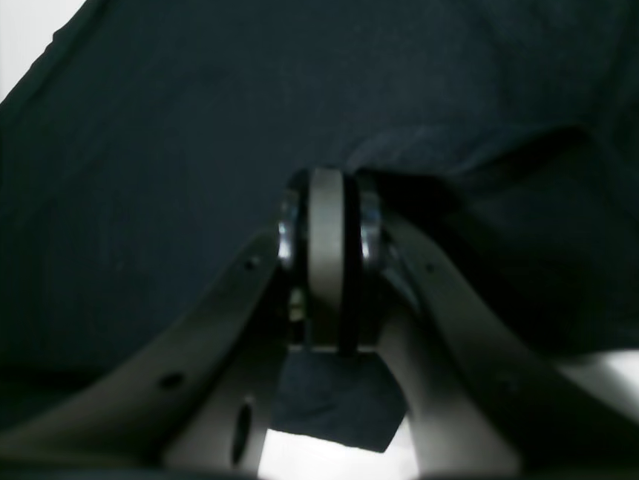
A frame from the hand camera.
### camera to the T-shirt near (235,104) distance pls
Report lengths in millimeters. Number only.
272

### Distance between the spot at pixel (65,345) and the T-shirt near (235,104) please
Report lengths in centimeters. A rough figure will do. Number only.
29

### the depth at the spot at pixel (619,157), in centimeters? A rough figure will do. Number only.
14

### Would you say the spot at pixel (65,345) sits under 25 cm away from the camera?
No

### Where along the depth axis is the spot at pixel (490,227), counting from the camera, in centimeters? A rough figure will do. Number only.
16

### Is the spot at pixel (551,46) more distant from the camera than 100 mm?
Yes

